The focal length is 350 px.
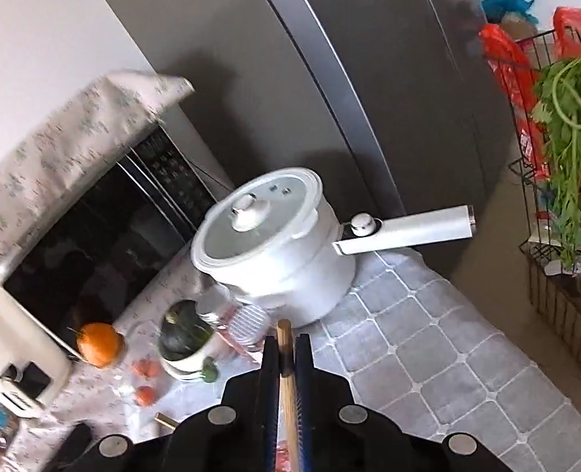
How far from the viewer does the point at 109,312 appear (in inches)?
25.00

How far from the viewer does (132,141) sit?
60.8 cm

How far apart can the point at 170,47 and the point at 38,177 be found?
1.512ft

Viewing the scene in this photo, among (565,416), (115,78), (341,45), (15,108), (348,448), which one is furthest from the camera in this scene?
(15,108)

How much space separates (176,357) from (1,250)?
372 mm

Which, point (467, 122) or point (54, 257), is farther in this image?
point (467, 122)

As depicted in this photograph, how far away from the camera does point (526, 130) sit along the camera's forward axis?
39.7 cm

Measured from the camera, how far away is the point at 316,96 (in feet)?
1.906

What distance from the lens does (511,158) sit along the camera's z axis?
1056 millimetres

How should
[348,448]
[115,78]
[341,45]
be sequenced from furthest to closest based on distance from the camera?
[115,78]
[341,45]
[348,448]

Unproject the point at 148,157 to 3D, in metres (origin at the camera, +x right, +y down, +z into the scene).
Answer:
(-0.277, -0.157, 0.635)

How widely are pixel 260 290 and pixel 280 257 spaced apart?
0.063 meters

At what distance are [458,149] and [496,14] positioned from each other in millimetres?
1852

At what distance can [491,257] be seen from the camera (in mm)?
826

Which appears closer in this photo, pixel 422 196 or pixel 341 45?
pixel 341 45

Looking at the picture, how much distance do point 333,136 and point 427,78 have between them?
26.4cm

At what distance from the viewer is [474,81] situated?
81.2 cm

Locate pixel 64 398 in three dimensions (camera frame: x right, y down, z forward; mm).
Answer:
(-520, 361, 613)

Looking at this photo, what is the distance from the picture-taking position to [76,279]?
58.1 centimetres

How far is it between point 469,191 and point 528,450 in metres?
0.726

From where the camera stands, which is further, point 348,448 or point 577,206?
point 577,206

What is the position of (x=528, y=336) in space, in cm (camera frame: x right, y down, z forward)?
(53.2, 21.3, 62.3)

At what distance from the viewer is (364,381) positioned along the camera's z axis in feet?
1.450
